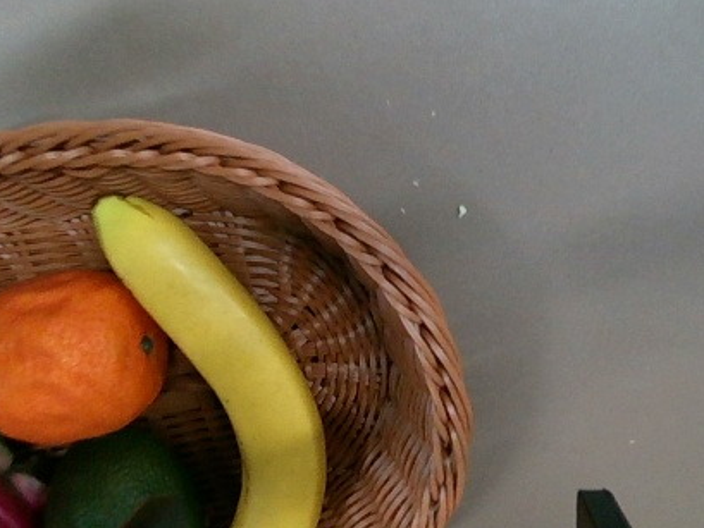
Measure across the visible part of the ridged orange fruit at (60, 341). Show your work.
Physical size: about 6.8 cm
Endpoints: (43, 275), (86, 438)
Apparent size = sqrt((86 - 43)^2 + (438 - 275)^2) = 169 px
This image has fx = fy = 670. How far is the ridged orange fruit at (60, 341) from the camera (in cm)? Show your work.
Distance = focal length * physical size / apparent size = 670 * 6.8 / 169 = 27.0 cm
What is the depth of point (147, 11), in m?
0.287
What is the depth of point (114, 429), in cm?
27.1
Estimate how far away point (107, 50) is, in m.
0.291
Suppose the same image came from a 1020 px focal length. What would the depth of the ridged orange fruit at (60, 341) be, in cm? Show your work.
Distance = focal length * physical size / apparent size = 1020 * 6.8 / 169 = 41.0 cm
